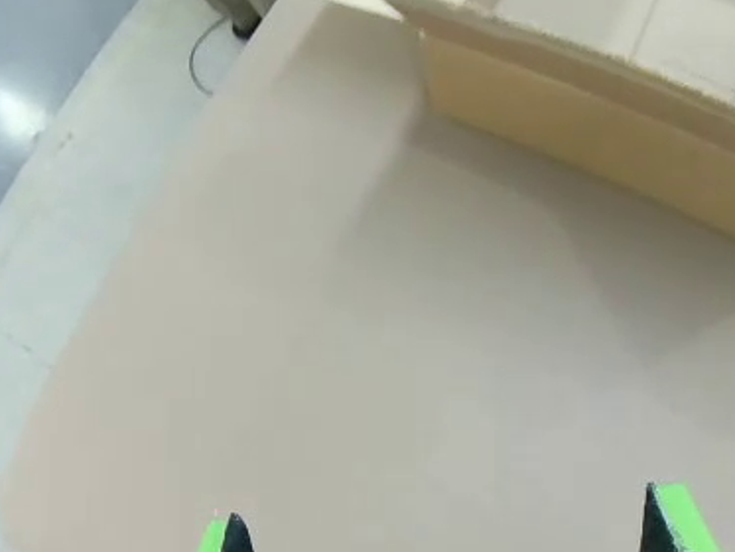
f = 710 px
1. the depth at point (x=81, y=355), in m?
Its depth is about 0.557 m.
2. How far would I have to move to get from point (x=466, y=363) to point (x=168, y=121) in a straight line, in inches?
56.4 in or so.
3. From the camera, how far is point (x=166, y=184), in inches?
That's 23.3 in.
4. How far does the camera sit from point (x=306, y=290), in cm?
The depth is 53.8 cm.
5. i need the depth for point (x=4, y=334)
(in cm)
The depth is 163.0 cm.
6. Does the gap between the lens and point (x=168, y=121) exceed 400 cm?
Nope
